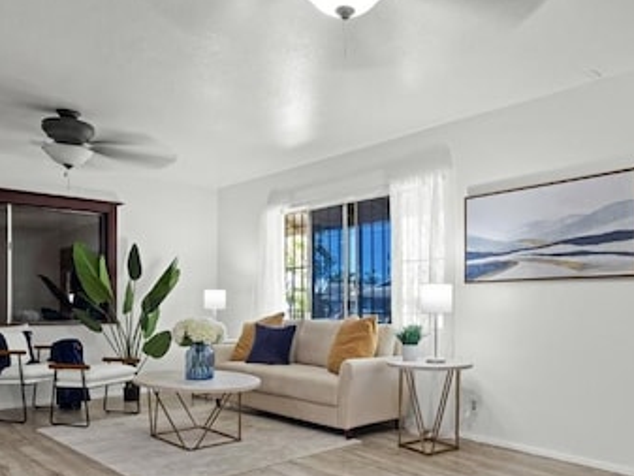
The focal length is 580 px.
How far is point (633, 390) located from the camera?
3.27 m

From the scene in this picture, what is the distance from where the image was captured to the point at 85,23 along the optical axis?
3173 millimetres

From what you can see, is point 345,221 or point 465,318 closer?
point 465,318

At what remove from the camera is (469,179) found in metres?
4.46

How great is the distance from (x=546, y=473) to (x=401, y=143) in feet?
9.60

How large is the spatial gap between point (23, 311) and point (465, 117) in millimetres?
4659

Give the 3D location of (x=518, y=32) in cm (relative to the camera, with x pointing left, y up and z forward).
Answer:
(-106, 106, 307)

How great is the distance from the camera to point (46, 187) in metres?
6.29

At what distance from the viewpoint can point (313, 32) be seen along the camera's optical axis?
3.18 meters

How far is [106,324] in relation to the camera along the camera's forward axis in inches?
251

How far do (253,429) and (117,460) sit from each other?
1.16m

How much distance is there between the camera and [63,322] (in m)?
6.21

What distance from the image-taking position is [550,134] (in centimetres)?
394

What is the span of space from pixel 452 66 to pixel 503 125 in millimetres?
931

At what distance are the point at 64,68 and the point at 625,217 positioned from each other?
3514 mm

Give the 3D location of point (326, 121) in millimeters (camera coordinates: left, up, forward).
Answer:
(-96, 902, 4717)

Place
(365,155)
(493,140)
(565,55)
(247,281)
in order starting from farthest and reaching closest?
(247,281), (365,155), (493,140), (565,55)

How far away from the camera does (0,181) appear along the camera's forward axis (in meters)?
6.03

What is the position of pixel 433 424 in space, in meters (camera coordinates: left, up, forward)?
(-0.94, -1.49, 4.43)

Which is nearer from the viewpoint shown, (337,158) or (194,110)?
(194,110)

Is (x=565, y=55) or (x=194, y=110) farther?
(x=194, y=110)

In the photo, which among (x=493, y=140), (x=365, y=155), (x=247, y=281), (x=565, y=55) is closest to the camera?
(x=565, y=55)

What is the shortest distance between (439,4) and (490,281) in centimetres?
210
